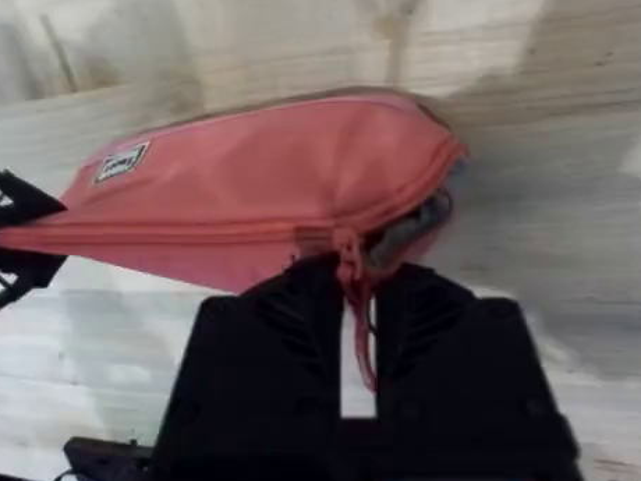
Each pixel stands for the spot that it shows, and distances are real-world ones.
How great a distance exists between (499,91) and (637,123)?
0.060 metres

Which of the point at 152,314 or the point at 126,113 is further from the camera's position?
the point at 152,314

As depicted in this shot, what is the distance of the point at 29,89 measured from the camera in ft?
1.091

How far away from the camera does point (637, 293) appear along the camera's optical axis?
0.780 feet

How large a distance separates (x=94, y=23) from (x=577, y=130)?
0.263 metres

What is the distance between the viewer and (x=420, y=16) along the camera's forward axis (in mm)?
226

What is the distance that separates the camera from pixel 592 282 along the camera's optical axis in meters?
0.244

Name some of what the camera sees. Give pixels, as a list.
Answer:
- bag [250,183]

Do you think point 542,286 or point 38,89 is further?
point 38,89

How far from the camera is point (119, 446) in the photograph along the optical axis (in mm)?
456

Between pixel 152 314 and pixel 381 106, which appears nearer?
pixel 381 106

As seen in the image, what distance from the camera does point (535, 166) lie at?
0.233m

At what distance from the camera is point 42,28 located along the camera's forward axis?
30.9cm

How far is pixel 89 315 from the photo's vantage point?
0.403m

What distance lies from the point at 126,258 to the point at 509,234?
0.180 metres

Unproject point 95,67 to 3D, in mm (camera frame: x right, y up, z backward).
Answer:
(-131, 101, -306)

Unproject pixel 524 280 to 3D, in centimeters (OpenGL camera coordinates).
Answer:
(10.5, -2.1, -25.7)

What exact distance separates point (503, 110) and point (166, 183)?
0.516 feet
